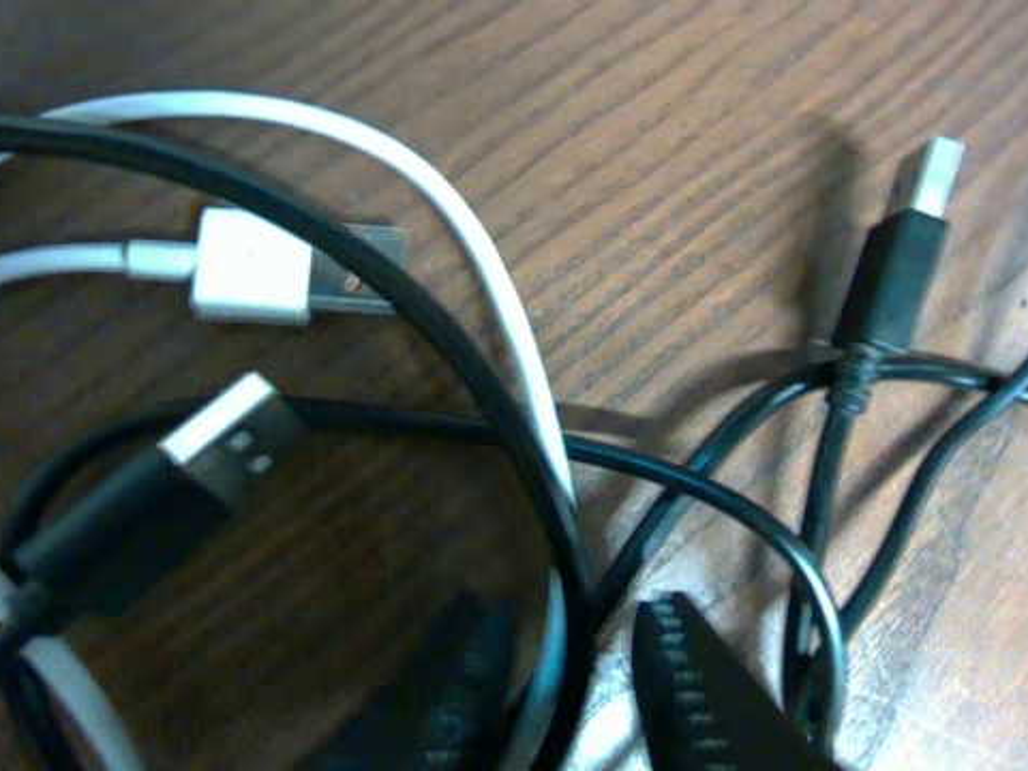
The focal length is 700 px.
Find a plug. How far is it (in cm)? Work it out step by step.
Location: (155, 510)
Edge pixels: (132, 459), (200, 544)
Apparent span = sqrt((200 - 132)**2 + (544 - 459)**2) = 109 px
Real span ~ 1.3 cm
Depth = focal length * real span / apparent span = 700 * 1.3 / 109 = 8.3 cm
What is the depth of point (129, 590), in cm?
8.0
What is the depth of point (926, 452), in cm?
12.4
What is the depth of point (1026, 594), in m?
0.128
